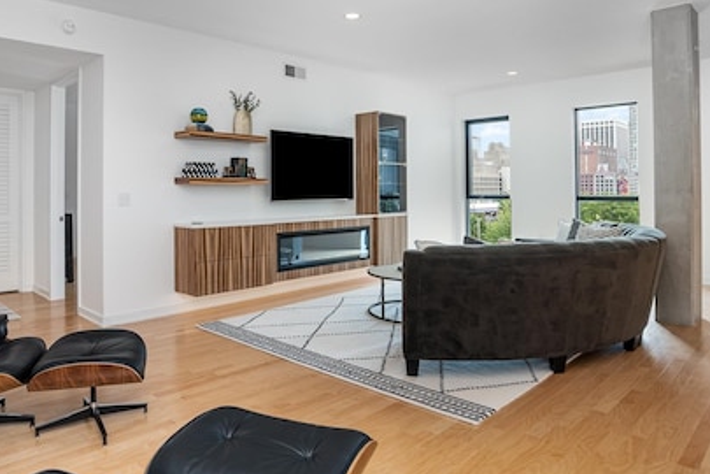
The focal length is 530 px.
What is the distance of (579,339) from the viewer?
3.60 m

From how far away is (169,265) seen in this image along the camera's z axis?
492cm

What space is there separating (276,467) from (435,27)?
4.42 metres

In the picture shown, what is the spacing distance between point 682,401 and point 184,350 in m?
3.15

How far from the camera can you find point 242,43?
211 inches

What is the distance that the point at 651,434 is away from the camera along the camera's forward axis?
9.26 ft

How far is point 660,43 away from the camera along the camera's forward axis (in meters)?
4.73

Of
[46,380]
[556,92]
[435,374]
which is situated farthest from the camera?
[556,92]

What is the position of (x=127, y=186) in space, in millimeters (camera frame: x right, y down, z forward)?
(-2056, -451, 4575)

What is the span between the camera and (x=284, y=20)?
4.66 meters

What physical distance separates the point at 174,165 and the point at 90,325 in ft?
5.31

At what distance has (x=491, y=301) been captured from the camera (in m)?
3.33

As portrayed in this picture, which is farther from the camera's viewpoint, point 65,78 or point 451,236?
point 451,236

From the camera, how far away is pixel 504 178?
8.44 m

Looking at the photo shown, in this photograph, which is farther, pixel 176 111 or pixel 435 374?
pixel 176 111

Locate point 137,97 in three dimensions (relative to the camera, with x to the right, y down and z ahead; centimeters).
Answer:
(-199, -127, 459)

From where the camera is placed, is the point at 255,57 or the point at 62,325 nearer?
the point at 62,325

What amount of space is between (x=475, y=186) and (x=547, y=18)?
410 cm

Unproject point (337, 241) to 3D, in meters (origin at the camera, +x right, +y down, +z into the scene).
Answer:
(-0.23, 0.03, 6.21)

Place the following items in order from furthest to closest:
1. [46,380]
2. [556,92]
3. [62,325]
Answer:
1. [556,92]
2. [62,325]
3. [46,380]

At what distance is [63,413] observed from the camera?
2825 millimetres

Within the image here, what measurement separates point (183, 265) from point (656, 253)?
3791 mm

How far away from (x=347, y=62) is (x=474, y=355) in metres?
4.19
